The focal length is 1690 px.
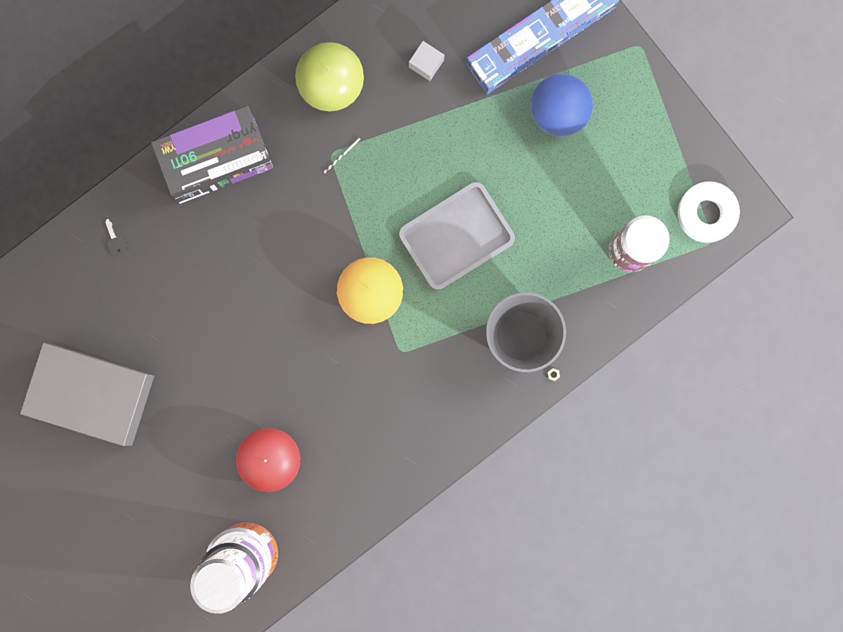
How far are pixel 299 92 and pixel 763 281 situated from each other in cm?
100.3

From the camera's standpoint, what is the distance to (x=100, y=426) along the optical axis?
195.2 centimetres

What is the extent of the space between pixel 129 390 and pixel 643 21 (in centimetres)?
117.5

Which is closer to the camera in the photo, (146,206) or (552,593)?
(146,206)

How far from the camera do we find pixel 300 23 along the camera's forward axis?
2595mm

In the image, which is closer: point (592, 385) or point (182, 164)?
point (182, 164)

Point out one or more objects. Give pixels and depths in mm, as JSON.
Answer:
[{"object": "can", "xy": [638, 244], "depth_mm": 1897}]

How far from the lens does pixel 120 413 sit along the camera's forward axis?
195.3cm

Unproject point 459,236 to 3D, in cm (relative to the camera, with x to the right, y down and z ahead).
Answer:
(4.5, -9.6, 202.7)

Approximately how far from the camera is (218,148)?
195.2 centimetres

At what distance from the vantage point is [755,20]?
272.1 centimetres

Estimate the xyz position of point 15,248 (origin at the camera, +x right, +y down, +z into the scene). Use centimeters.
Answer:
(-48.6, -8.0, 202.6)

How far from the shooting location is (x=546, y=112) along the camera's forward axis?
1975 millimetres

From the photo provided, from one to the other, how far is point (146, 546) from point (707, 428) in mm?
1035

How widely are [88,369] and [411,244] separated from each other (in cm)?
40.7

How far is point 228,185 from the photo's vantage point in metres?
2.032

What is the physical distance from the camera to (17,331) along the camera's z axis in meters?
2.020
